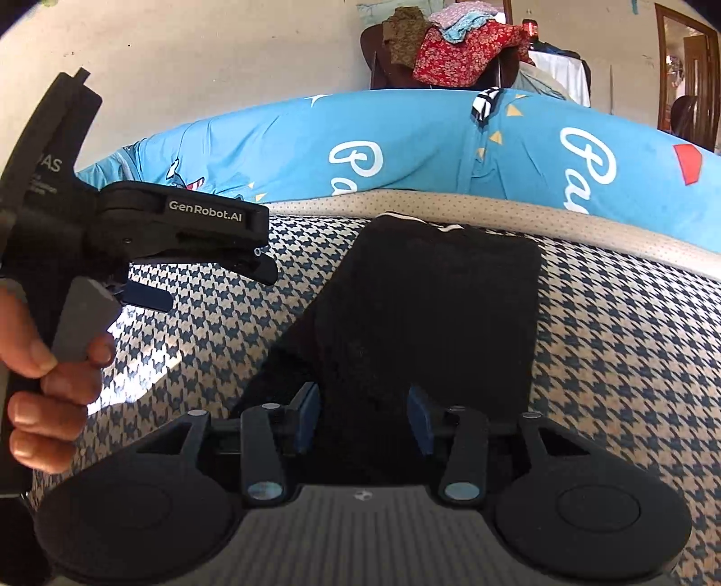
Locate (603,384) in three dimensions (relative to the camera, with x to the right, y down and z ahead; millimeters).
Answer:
(190, 56, 211)

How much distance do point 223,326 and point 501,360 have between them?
0.844 feet

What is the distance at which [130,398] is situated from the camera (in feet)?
0.816

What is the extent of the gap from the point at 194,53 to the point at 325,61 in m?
0.607

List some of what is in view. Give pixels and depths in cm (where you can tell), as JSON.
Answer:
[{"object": "houndstooth bedcover", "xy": [631, 361], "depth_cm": 21.7}, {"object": "black garment", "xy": [427, 306], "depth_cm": 28.2}, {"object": "doorway", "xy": [689, 72]}]

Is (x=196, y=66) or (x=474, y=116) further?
(x=196, y=66)

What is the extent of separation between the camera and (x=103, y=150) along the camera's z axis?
587 millimetres

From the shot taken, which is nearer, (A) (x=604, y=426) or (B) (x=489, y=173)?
(A) (x=604, y=426)

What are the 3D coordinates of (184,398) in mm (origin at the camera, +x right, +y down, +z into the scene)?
(-151, 72, 250)

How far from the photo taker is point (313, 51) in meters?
1.022

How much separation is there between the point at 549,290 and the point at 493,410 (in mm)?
155

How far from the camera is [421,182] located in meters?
0.424

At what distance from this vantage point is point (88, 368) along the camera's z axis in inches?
4.52

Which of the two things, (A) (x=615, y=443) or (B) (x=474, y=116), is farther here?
(B) (x=474, y=116)

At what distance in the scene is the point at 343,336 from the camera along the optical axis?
25.6 cm

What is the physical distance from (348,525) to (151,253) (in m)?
0.135

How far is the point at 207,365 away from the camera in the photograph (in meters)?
0.279

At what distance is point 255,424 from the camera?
0.281 feet
